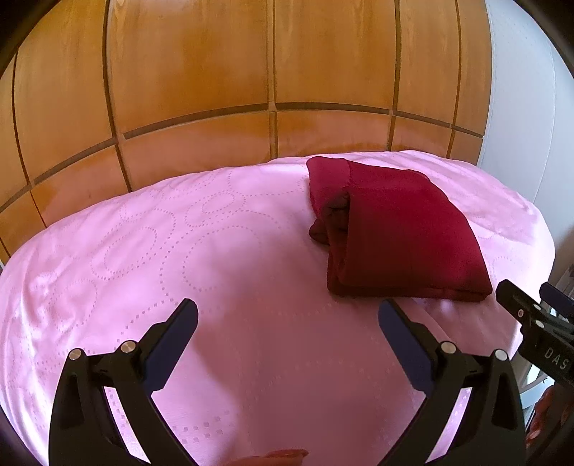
**What distance separates the surface at column 217, row 359 from the camera? Roughly is fine. Spell it out.**
one hundred fifty-four millimetres

**What distance separates the surface at column 403, row 191 from the camera? Roughly is fine. Spell it out.**
two hundred seventy-two millimetres

**What distance separates the surface at column 272, row 54 from the camera? Roughly is fine. Spell it out.**
three hundred sixty-eight millimetres

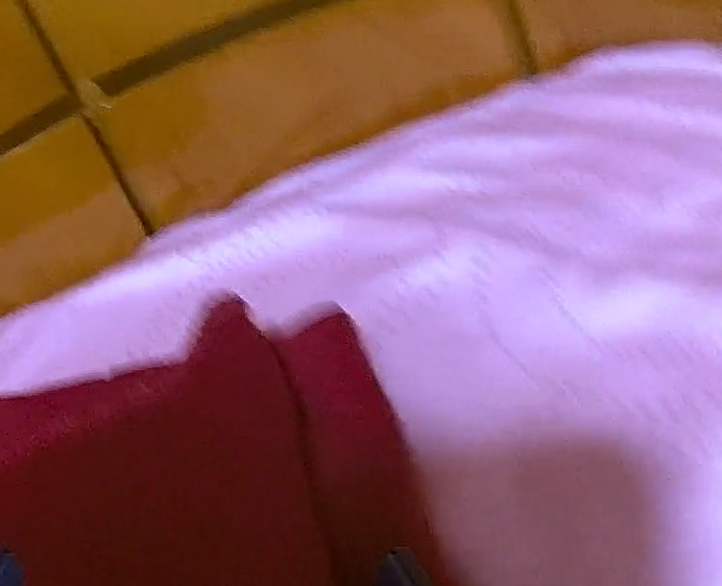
**What distance separates the surface at column 213, row 372 from the camera? Roughly is fine. Spell it out.**
two hundred twenty millimetres

**What distance separates the surface at column 387, row 180 from the camera? Roughly is fine. Spell it out.**
three hundred eighty-one millimetres

**What distance separates the surface at column 399, row 383 from the camera? Roughly is fine. Spell it out.**
two hundred twenty-four millimetres

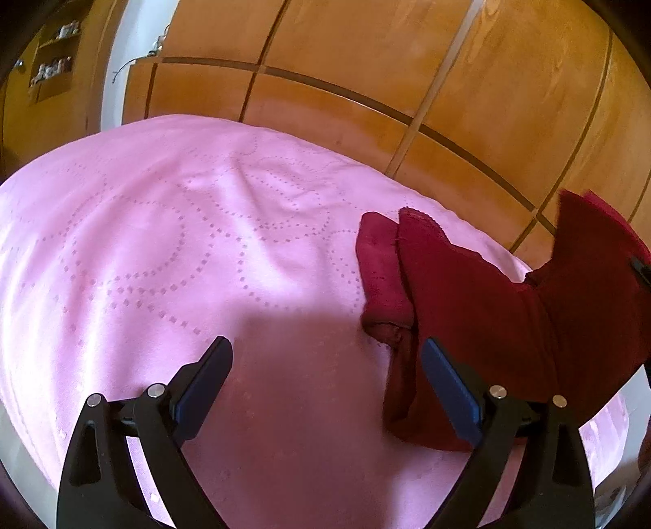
**What distance separates the surface at column 214, row 347 from the camera? Roughly is fine. Spell it out.**
ninety-five millimetres

**What distance separates the surface at column 329, row 370 from the camera? Roughly is fine. Spell it out.**
one hundred thirty-one millimetres

**What distance separates the surface at column 228, row 282 from the camera? Roughly is fine. Spell it out.**
one hundred forty-four millimetres

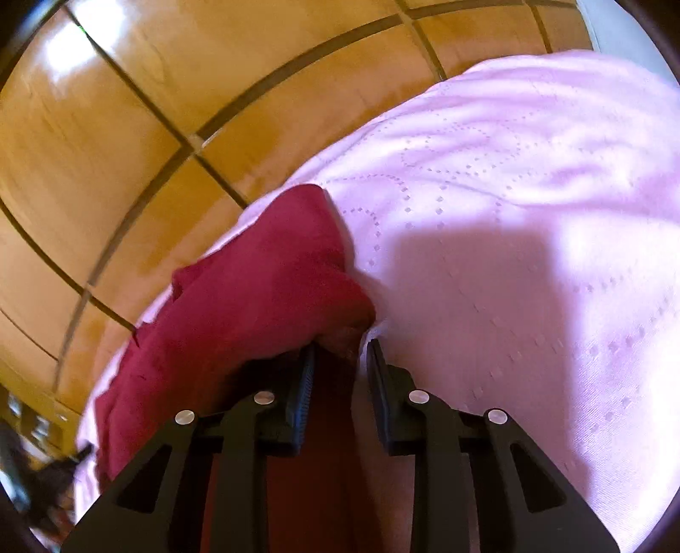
**What distance separates the surface at column 338, row 82 from the camera? Roughly is fine. Spell it out.**
three hundred six millimetres

**What distance separates the surface at column 240, row 203 from the camera? Roughly is fine. Spell it out.**
three hundred eighty-nine millimetres

**What distance separates the surface at column 144, row 397 from the camera? Roughly is fine. Spell it out.**
one hundred forty millimetres

